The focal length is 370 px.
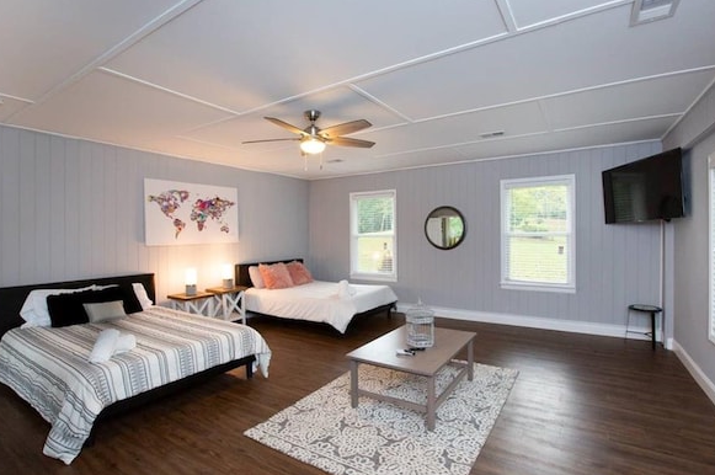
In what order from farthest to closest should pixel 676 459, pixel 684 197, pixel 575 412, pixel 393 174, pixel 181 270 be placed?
pixel 393 174 → pixel 181 270 → pixel 684 197 → pixel 575 412 → pixel 676 459

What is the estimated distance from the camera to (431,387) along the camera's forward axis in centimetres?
265

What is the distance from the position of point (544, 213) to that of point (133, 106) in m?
5.29

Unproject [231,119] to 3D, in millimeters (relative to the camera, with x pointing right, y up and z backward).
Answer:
(-1238, 1159, -3607)

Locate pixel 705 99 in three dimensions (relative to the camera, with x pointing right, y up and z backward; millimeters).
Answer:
(2873, 1143, -3015)

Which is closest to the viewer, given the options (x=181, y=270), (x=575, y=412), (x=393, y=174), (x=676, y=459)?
(x=676, y=459)

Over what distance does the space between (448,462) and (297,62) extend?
2754 millimetres

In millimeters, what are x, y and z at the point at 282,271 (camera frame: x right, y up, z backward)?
(-1282, -577, -6244)

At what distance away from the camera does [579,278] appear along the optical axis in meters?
5.15

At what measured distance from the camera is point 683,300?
4.02 m

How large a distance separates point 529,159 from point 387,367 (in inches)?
163

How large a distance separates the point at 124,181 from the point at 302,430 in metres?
3.87

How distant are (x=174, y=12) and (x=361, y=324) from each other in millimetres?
4751

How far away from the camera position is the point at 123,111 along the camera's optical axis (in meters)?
3.33

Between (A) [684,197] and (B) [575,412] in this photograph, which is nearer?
(B) [575,412]

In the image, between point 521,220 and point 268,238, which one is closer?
point 521,220

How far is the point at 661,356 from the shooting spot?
4.16 metres

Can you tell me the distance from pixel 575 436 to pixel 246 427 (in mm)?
2394

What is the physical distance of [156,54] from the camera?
2308 mm

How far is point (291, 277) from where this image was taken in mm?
6353

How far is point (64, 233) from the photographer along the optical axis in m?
4.14

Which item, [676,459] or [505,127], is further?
[505,127]

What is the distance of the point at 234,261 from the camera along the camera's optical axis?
6.02 m
